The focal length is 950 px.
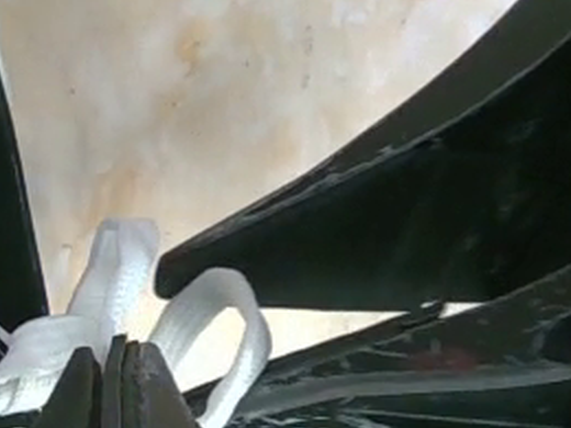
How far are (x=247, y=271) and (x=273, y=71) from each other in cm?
10.1

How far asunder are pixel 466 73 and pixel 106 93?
97 mm

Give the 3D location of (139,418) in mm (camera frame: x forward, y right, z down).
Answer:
(108, -17, 24)

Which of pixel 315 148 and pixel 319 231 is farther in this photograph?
pixel 315 148

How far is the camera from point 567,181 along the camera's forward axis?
199mm

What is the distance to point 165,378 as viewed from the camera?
12.7 cm

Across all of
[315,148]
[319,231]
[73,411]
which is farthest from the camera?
[315,148]

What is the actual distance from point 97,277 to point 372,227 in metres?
0.061

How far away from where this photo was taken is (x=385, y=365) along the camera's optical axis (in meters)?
0.166

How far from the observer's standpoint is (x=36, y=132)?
22.7cm

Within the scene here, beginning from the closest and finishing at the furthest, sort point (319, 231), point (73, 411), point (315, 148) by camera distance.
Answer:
point (73, 411) → point (319, 231) → point (315, 148)

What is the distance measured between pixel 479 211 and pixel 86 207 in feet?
0.328

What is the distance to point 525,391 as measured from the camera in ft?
0.580

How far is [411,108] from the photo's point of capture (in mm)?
190

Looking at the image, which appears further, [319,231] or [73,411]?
[319,231]

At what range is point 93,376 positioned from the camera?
0.413 feet

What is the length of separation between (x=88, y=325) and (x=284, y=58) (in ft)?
0.497

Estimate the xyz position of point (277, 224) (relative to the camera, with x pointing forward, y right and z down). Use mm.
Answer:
(194, -2, 2)

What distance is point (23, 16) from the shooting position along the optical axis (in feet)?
0.719

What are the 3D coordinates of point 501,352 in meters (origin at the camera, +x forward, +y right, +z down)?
(0.157, 0.033, 0.022)

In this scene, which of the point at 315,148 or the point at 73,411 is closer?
the point at 73,411

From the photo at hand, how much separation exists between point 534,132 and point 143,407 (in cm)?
10.4

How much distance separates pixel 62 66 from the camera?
9.07 inches
